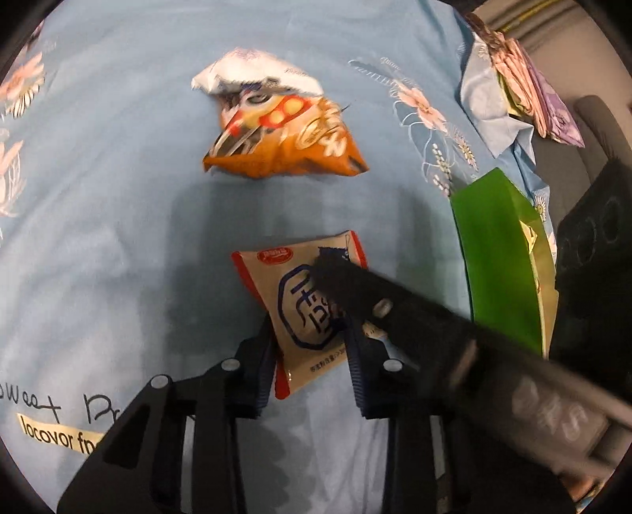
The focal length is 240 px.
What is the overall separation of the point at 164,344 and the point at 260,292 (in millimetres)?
57

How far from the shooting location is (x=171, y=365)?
93 mm

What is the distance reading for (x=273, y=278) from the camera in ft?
0.39

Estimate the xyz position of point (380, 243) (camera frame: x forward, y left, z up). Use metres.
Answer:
(0.170, -0.046, 0.011)

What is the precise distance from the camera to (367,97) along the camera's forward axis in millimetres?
227

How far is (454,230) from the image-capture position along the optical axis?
22.3 cm

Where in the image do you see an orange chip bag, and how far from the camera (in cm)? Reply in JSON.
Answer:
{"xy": [284, 142], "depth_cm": 11.8}

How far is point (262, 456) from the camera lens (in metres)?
0.10

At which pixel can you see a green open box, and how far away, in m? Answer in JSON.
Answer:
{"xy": [498, 257], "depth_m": 0.175}

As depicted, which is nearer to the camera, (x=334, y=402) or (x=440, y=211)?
(x=334, y=402)

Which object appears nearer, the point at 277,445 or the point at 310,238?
the point at 277,445

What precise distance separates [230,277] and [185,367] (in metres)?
0.05

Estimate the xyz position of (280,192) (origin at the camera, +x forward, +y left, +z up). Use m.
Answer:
(0.146, 0.023, 0.041)

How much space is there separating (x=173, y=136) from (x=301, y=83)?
8.8cm

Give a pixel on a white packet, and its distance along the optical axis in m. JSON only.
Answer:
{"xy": [253, 75], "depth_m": 0.103}

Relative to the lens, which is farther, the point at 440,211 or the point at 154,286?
the point at 440,211

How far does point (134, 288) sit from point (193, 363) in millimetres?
48

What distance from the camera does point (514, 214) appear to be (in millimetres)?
160

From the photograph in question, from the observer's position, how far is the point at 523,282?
14.7 cm

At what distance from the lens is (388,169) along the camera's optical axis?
0.20m
